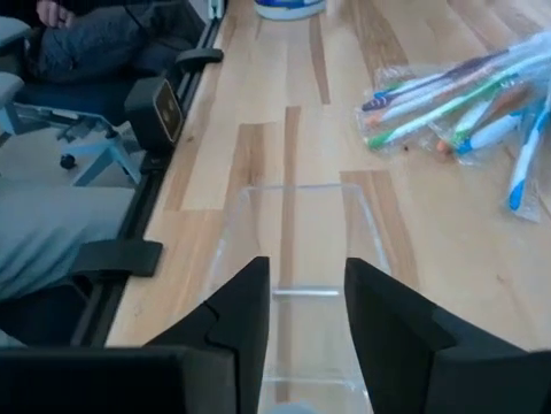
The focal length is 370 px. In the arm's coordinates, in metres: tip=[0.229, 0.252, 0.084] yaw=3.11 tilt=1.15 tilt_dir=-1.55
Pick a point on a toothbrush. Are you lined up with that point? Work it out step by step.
Toothbrush: pixel (528, 151)
Spot straight below the gripper: (320, 394)
Gap right in the picture ≈ 0.164 m
Gap up in the picture ≈ 0.155 m
Picture right, in the arm's axes = (cos(yaw), sin(yaw)) = (cos(3.11), sin(3.11)) = (-1.000, 0.032)
Picture up, in the arm's axes = (-sin(yaw), cos(yaw)) = (-0.032, -1.000)
Move = gap right · picture right + gap up · picture up = 0.164 · (-1.000, 0.032) + 0.155 · (-0.032, -1.000) = (-0.169, -0.150) m
Target = tip + move = (0.229, 0.252) + (-0.169, -0.150) = (0.060, 0.102) m
Length of the move = √((-0.169)² + (-0.150)²) = 0.226 m
Lined up (within 0.02 m)? 0.226 ≥ 0.02, so no
